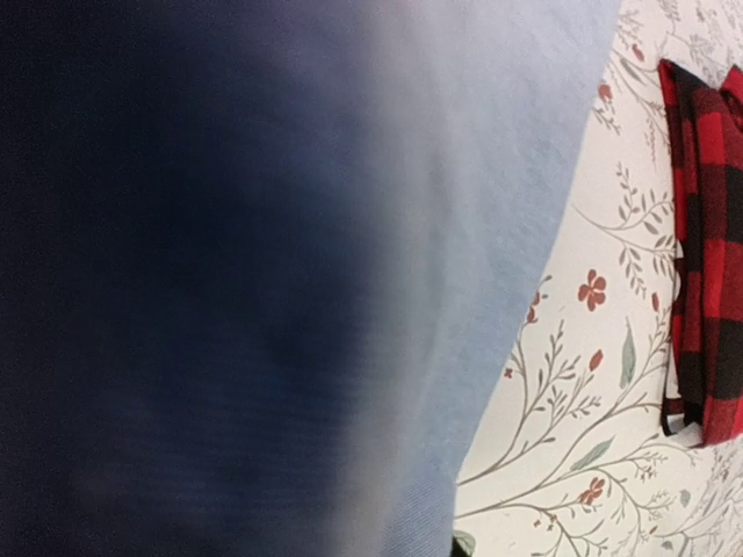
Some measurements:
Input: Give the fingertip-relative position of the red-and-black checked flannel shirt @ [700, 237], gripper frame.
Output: 161 millimetres to the right, 41 millimetres up and 76 millimetres forward
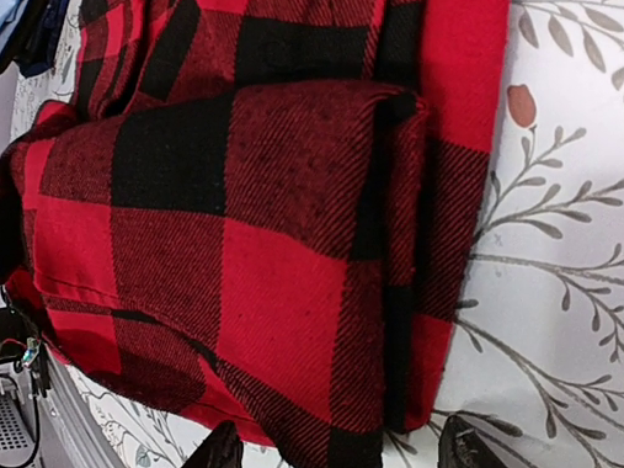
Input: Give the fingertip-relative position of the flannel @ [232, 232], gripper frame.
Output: 24 millimetres to the left, 46 millimetres up and 20 millimetres forward
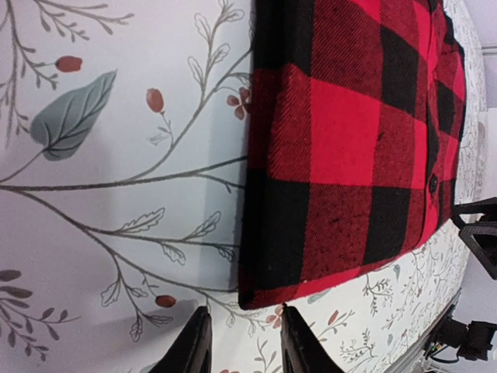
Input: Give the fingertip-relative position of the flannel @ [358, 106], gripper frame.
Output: 46 millimetres to the right, 72 millimetres up and 42 millimetres forward
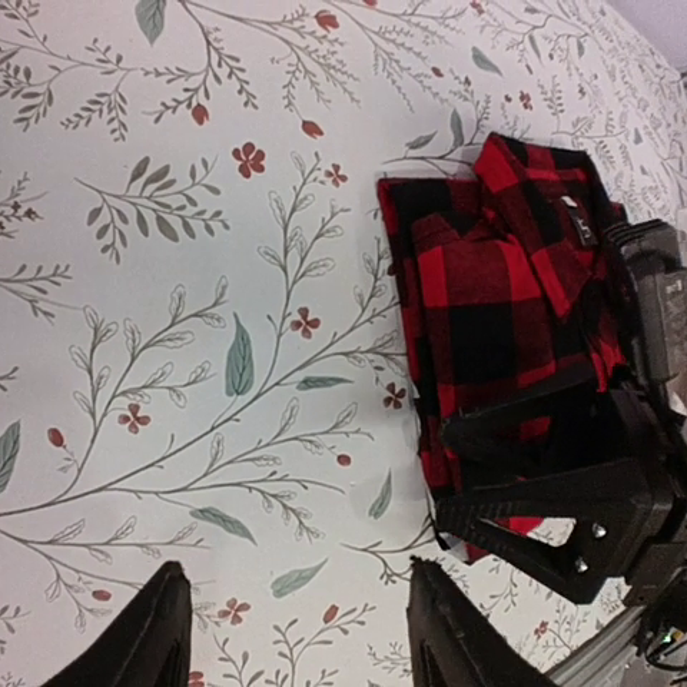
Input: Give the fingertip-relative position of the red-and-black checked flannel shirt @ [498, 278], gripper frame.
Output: 97 millimetres to the right, 16 millimetres up and 154 millimetres forward
